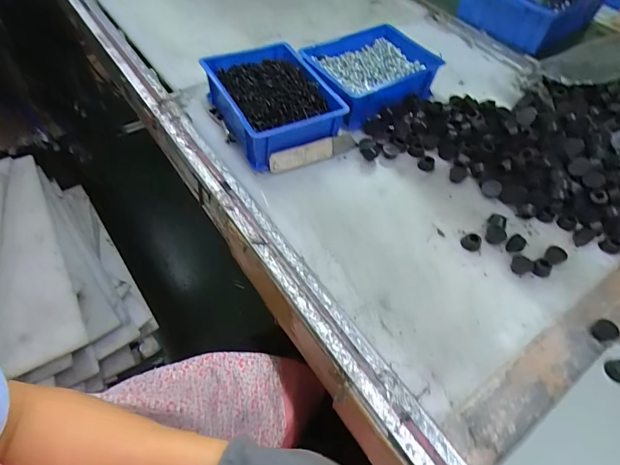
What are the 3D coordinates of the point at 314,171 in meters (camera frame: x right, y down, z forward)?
(0.006, -0.085, 0.562)

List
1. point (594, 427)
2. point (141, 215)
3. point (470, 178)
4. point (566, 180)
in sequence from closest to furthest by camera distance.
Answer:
1. point (594, 427)
2. point (566, 180)
3. point (470, 178)
4. point (141, 215)

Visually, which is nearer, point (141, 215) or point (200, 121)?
point (200, 121)

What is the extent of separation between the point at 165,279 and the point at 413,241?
1.083 meters

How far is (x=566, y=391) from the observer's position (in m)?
0.396

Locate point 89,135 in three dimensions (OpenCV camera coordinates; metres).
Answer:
(-0.602, -0.265, 1.102)

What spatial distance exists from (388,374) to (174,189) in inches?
37.39

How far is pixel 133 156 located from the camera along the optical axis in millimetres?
1137

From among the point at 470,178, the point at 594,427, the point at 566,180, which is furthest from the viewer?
the point at 470,178

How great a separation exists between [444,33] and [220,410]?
815 millimetres

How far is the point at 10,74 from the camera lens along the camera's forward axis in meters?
0.915

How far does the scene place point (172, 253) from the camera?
1.328 m

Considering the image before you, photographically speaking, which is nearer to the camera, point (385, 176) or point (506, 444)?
point (506, 444)

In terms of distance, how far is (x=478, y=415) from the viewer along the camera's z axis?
0.382 m

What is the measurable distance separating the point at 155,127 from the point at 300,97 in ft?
0.748

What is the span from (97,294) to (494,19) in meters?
1.087

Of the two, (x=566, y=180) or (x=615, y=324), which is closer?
(x=615, y=324)

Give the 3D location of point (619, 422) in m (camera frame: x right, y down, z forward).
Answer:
(0.287, 0.176, 0.375)

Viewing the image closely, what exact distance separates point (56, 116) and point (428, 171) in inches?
38.64

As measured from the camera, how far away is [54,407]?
0.327 metres

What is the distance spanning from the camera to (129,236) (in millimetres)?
1331

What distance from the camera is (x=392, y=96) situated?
0.627 meters

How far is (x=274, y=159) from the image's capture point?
0.541m
